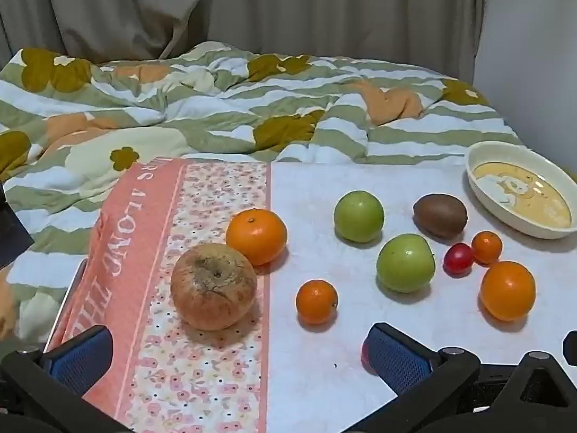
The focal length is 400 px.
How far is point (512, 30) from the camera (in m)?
0.981
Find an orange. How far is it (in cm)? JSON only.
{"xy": [255, 233], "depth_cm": 36.7}
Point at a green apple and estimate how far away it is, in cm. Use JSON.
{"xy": [359, 214], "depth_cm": 38.4}
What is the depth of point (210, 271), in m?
0.314
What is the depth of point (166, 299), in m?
0.363
